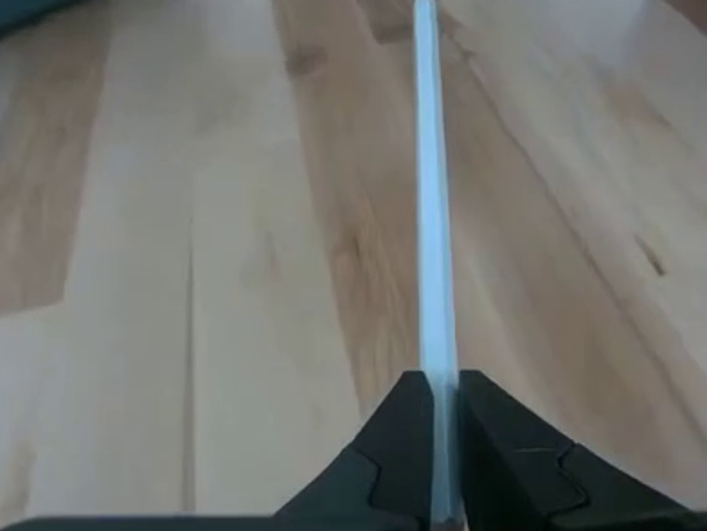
Measured in 3D, the distance from pixel [483, 85] to pixel [556, 119] is 3.8 centimeters.
Measured in 3D, the distance from pixel [8, 288] to pixel [517, 116] is 19.3 centimeters.
Measured in 3D, the distance from pixel [180, 89] to pixel [344, 420] is 18.8 centimeters.
Pixel [517, 116] appears at a camera distance of 22.5 centimeters.
The depth of pixel [8, 288] is 20.3 centimeters.
The camera depth at pixel [484, 175] is 20.5 centimeters.
